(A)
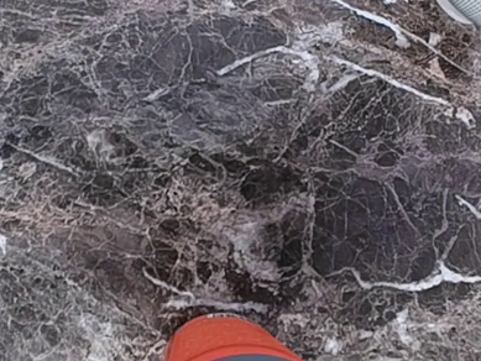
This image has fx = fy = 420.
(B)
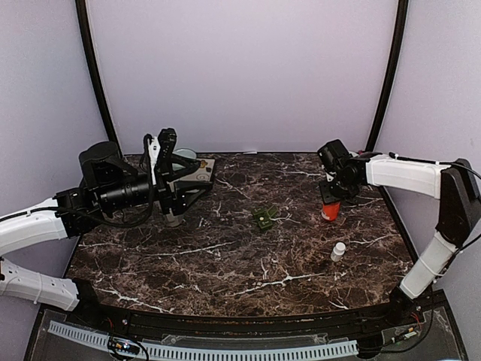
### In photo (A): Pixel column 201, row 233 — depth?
About 19.5 cm from the camera.

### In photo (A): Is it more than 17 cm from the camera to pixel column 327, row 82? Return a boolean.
true

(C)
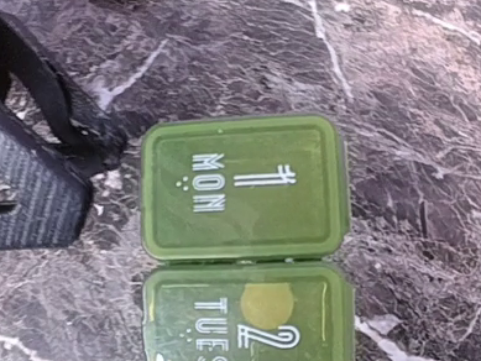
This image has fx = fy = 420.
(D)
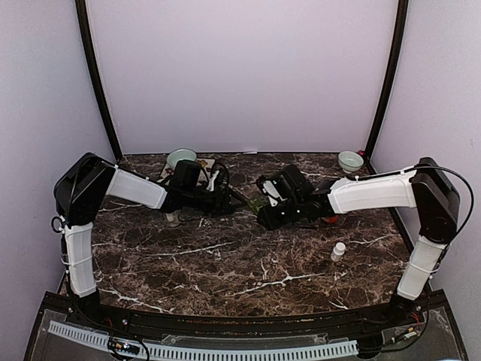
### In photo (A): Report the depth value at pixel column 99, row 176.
That's 19.1 cm.

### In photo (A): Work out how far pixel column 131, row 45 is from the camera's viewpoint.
Maybe 20.8 cm.

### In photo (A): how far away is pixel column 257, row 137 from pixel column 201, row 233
It comes to 5.5 cm.

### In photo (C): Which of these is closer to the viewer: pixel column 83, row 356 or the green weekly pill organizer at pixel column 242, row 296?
It's the green weekly pill organizer at pixel column 242, row 296.

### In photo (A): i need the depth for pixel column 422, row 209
Depth: 22.3 cm.

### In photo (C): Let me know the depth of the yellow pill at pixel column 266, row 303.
Roughly 7.6 cm from the viewpoint.

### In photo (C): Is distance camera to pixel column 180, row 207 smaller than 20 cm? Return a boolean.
true

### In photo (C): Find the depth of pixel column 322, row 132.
That's 8.0 cm.

